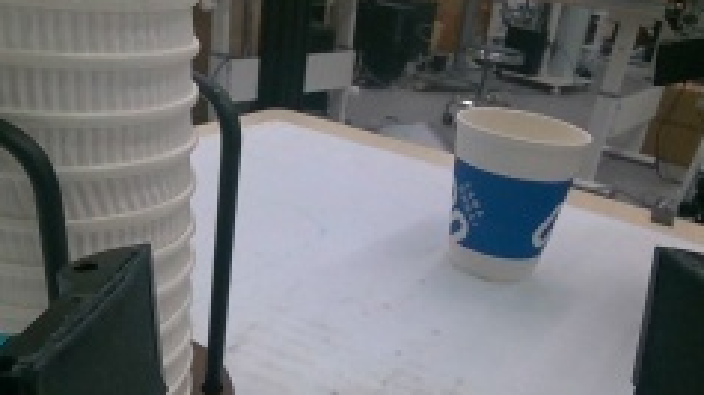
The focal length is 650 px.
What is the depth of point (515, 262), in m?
0.394
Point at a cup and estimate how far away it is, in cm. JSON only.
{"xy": [518, 149], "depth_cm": 35.4}
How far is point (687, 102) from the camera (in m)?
2.995
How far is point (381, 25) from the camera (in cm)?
363.5
